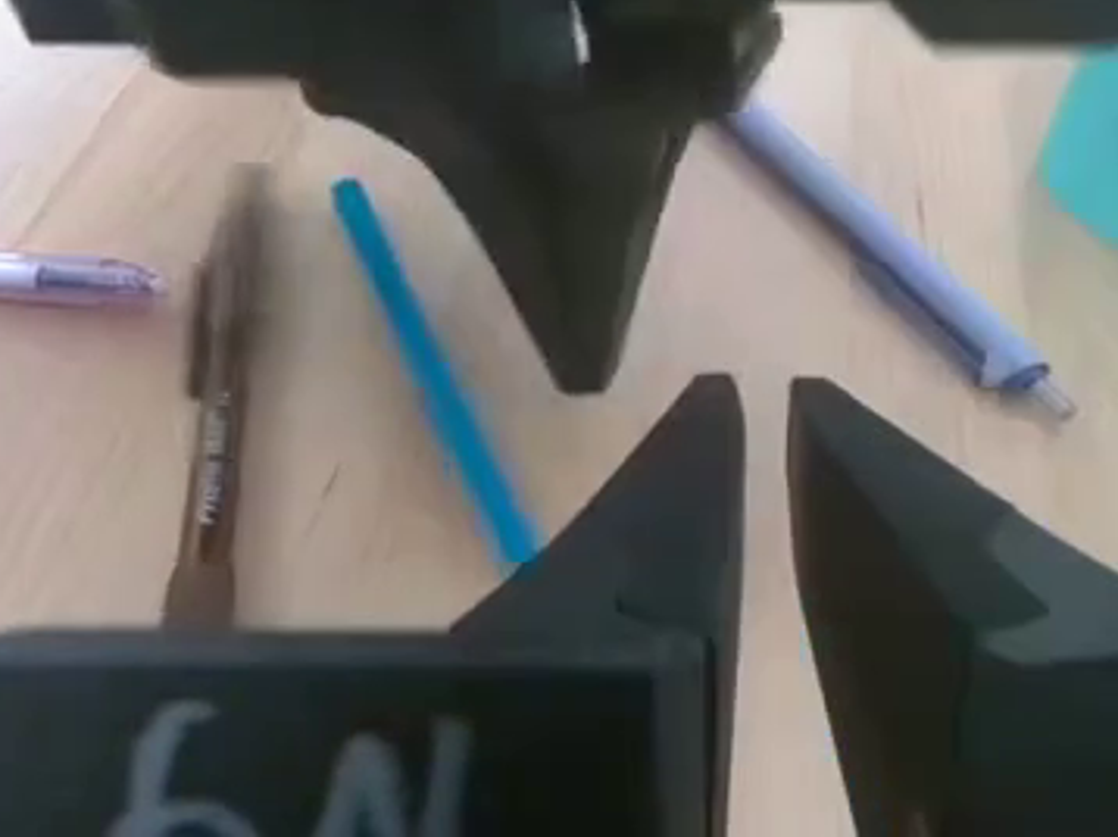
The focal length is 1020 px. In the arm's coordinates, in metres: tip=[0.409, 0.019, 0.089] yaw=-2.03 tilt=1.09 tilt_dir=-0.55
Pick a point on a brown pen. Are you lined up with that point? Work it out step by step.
Brown pen: pixel (217, 416)
Where the gripper would land if it went straight down: (606, 735)
Error right in the image ≈ -0.081 m
Error up in the image ≈ 0.054 m
Image right, in the arm's axes = (cos(yaw), sin(yaw)) = (cos(-2.03), sin(-2.03)) = (-0.443, -0.896)
Image up, in the arm's axes = (-sin(yaw), cos(yaw)) = (0.896, -0.443)
Move = error right · image right + error up · image up = -0.081 · (-0.443, -0.896) + 0.054 · (0.896, -0.443) = (0.084, 0.049) m
Target = tip + move = (0.409, 0.019) + (0.084, 0.049) = (0.493, 0.068) m
Length of the move = √(0.084² + 0.049²) = 0.097 m
Lined up (within 0.02 m)? 0.097 ≥ 0.02, so no
